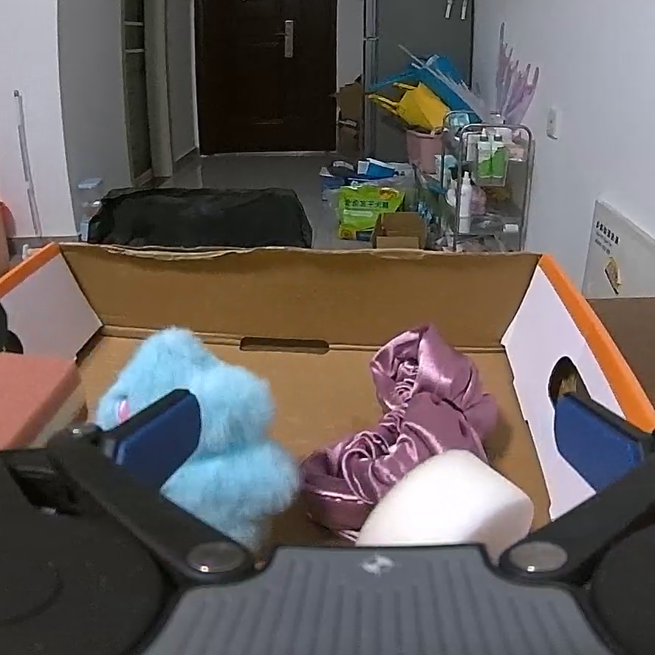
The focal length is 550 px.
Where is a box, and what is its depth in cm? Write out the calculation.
Position in the image: (405, 228)
Opposite edges: (374, 229), (427, 230)
Size in the image = sqrt((427 - 374)**2 + (230 - 229)**2) = 53 px
Actual size ~ 19.5 cm
Depth = focal length * actual size / size in the image = 550 * 19.5 / 53 = 202.4 cm
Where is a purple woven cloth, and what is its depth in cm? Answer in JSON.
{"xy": [433, 398], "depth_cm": 21.6}
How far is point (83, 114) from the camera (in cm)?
243.6
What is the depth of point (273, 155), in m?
4.52
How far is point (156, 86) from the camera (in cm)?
349.8
